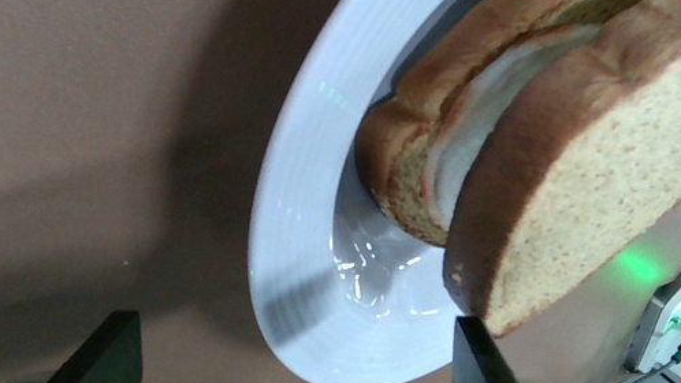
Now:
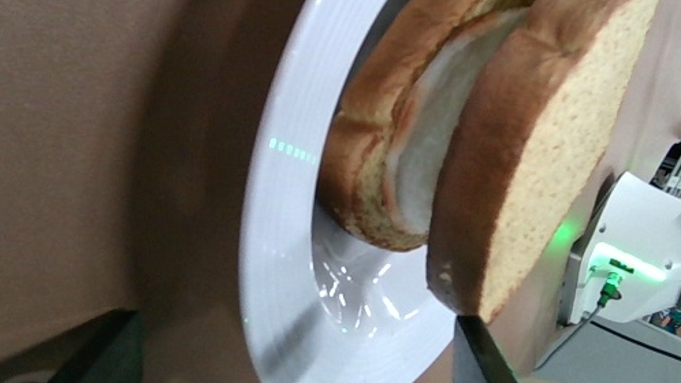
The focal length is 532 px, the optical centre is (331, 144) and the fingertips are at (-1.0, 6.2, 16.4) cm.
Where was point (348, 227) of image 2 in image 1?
[382, 210]
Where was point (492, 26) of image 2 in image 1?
[564, 38]
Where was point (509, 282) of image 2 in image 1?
[530, 301]
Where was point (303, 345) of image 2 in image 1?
[309, 308]
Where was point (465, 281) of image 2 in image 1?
[474, 286]
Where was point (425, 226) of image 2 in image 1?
[449, 225]
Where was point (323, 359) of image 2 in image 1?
[328, 326]
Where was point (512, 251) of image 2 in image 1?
[534, 269]
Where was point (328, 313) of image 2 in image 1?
[343, 285]
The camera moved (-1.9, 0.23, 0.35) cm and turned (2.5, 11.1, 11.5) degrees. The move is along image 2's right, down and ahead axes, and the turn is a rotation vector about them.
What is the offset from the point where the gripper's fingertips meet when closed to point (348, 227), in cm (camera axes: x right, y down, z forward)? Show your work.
Match in image 1: (382, 210)
Lens distortion: small
With the camera's turn undone = (382, 210) rotated by (-2.5, -11.1, -11.5) degrees = (294, 232)
Parallax in x = 294 - 348 = -54 px
Pixels from centre = 294 - 331 = -37 px
Depth = (focal length · move right - pixels from centre · move ahead) / parallax = (532 · (-1.9) - (-37) · 0.35) / (-54) = (-1010.8 - (-12.95)) / (-54) = -997.85 / (-54) = 18.5 cm
Right of the camera = (x - centre x) · depth / focal length = (348 - 331) · 18.5 / 532 = 0.6 cm
Down from the camera = (y - centre y) · depth / focal length = (227 - 144) · 18.5 / 532 = 2.9 cm
From the fingertips = (right, down, depth) - fingertips = (0.6, 2.9, 18.5) - (-1.0, 6.2, 16.4) = (1.6, -3.3, 2.1) cm
Would closing now pinch that exact spot? no
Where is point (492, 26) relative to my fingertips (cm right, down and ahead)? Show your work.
Match in image 1: (564, 38)
Lens distortion: small
With the camera's turn undone = (564, 38) rotated by (-2.5, -11.1, -11.5) degrees = (427, 36)
Parallax in x = 427 - 492 = -65 px
Pixels from centre = 427 - 331 = 96 px
Depth = (focal length · move right - pixels from centre · move ahead) / parallax = (532 · (-1.9) - 96 · 0.35) / (-65) = (-1010.8 - 33.6) / (-65) = -1044.4 / (-65) = 16.1 cm
Right of the camera = (x - centre x) · depth / focal length = (492 - 331) · 16.1 / 532 = 4.9 cm
Down from the camera = (y - centre y) · depth / focal length = (26 - 144) · 16.1 / 532 = -3.6 cm
From the fingertips = (right, down, depth) - fingertips = (4.9, -3.6, 16.1) - (-1.0, 6.2, 16.4) = (5.9, -9.8, -0.3) cm
Would closing now pinch that exact spot? no
